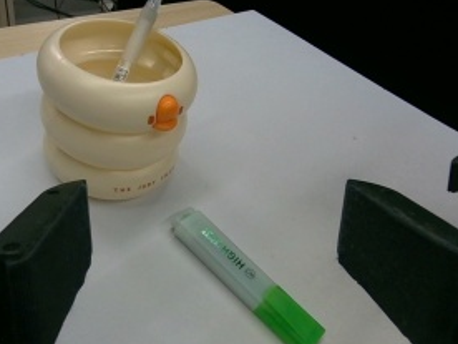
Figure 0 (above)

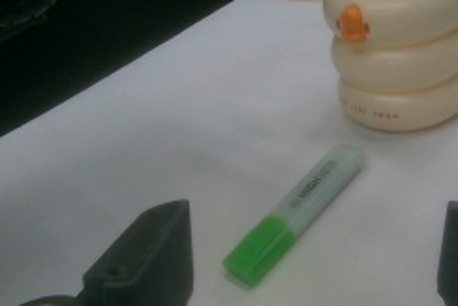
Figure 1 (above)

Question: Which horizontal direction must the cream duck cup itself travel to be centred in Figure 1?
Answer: left

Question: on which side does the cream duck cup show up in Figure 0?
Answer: left

